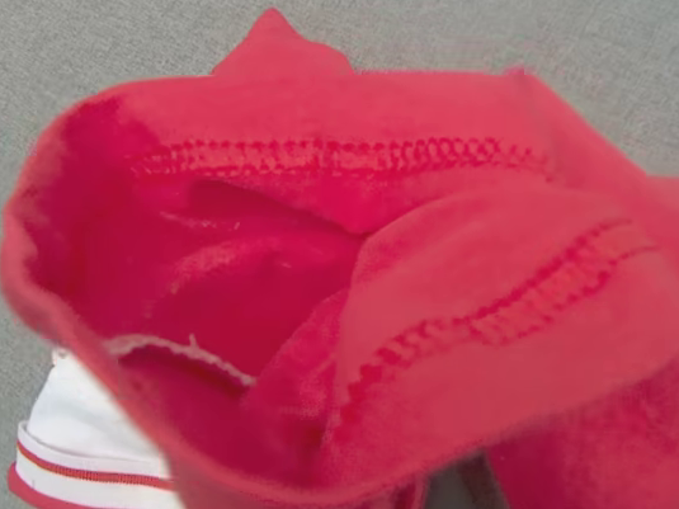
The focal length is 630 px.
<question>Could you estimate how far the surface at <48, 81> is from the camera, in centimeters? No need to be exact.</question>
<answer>The surface at <48, 81> sits about 28 centimeters away.</answer>
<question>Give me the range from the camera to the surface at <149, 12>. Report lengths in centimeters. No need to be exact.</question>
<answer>It's 28 centimeters away.</answer>
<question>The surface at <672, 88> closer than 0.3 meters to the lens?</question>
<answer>yes</answer>
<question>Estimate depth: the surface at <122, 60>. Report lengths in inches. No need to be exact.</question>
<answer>Around 11 inches.</answer>
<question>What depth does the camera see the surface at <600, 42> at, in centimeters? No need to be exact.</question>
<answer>Depth: 21 centimeters.</answer>
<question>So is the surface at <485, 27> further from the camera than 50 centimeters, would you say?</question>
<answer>no</answer>
